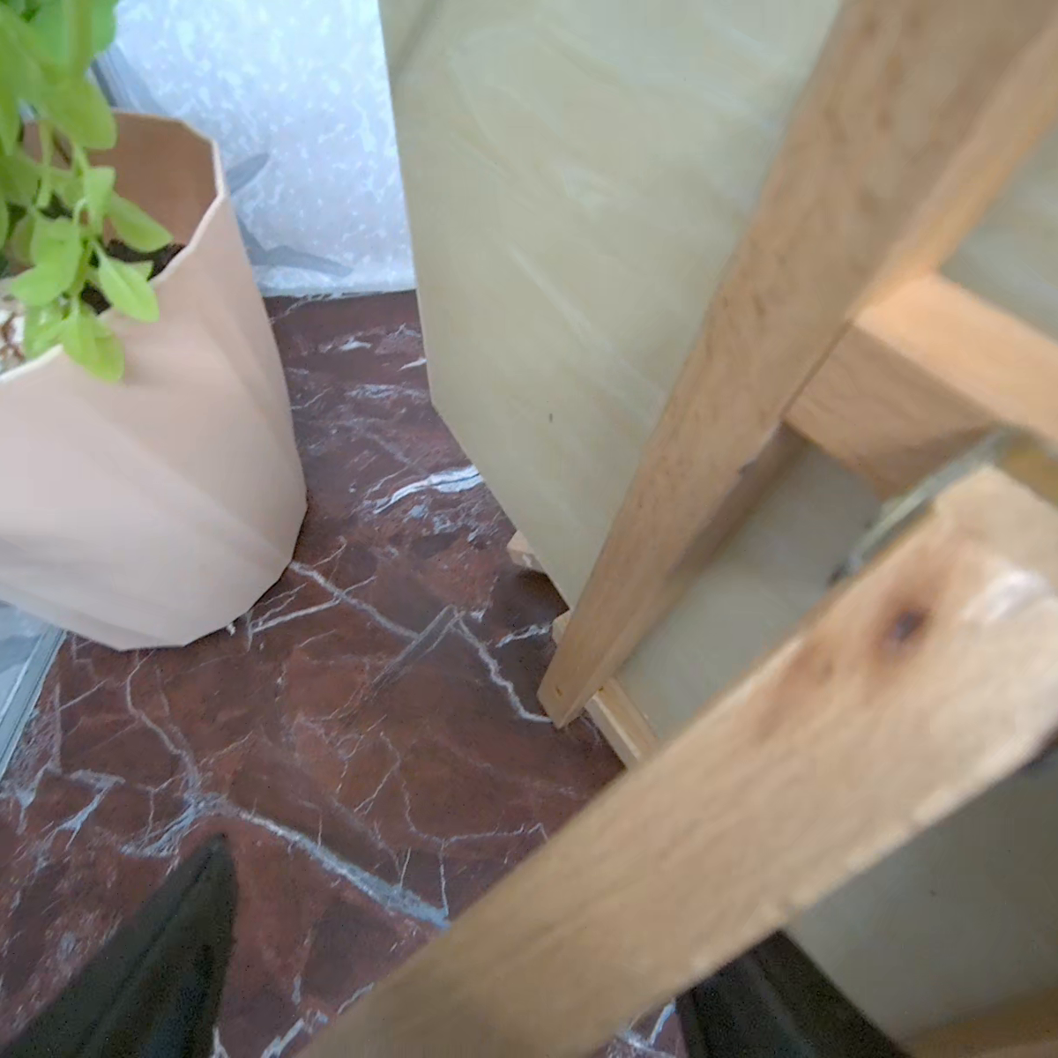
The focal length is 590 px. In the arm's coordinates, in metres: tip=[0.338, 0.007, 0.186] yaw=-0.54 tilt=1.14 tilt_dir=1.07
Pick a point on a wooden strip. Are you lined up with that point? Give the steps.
Wooden strip: at (940, 82)
Where the gripper would land if lowered straight down: (489, 959)
Gap right in the picture ~ 0.053 m
Gap up in the picture ~ 0.042 m
Picture right, in the arm's axes = (cos(yaw), sin(yaw)) = (cos(-0.54), sin(-0.54)) = (0.858, -0.514)
Picture up, in the arm's axes = (-sin(yaw), cos(yaw)) = (0.514, 0.858)
Move = gap right * picture right + gap up * picture up = 0.053 * (0.858, -0.514) + 0.042 * (0.514, 0.858) = (0.067, 0.009) m
Goal = tip + move = (0.338, 0.007) + (0.067, 0.009) = (0.405, 0.016) m
Length of the move = sqrt(0.067**2 + 0.009**2) = 0.068 m
Lined up (within 0.02 m)? 0.068 >= 0.02, so no
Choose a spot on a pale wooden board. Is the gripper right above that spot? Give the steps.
Pale wooden board: at (587, 122)
Where the gripper would land if lowered straight down: (489, 959)
Gap right in the picture ~ 0.035 m
Gap up in the picture ~ 0.114 m
Picture right, in the arm's axes = (cos(yaw), sin(yaw)) = (cos(-0.54), sin(-0.54)) = (0.858, -0.514)
Picture up, in the arm's axes = (-sin(yaw), cos(yaw)) = (0.514, 0.858)
Move = gap right * picture right + gap up * picture up = 0.035 * (0.858, -0.514) + 0.114 * (0.514, 0.858) = (0.089, 0.080) m
Goal = tip + move = (0.338, 0.007) + (0.089, 0.080) = (0.427, 0.087) m
Length of the move = sqrt(0.089**2 + 0.080**2) = 0.120 m
Lined up (within 0.02 m)? 0.120 >= 0.02, so no
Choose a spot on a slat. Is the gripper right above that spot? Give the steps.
Slat: at (935, 368)
Where the gripper would land if lowered straight down: (489, 959)
Gap right in the picture ~ 0.060 m
Gap up in the picture ~ 0.032 m
Picture right, in the arm's axes = (cos(yaw), sin(yaw)) = (cos(-0.54), sin(-0.54)) = (0.858, -0.514)
Picture up, in the arm's axes = (-sin(yaw), cos(yaw)) = (0.514, 0.858)
Move = gap right * picture right + gap up * picture up = 0.060 * (0.858, -0.514) + 0.032 * (0.514, 0.858) = (0.068, -0.003) m
Goal = tip + move = (0.338, 0.007) + (0.068, -0.003) = (0.406, 0.004) m
Length of the move = sqrt(0.068**2 + (-0.003)**2) = 0.068 m
Lined up (within 0.02 m)? 0.068 >= 0.02, so no
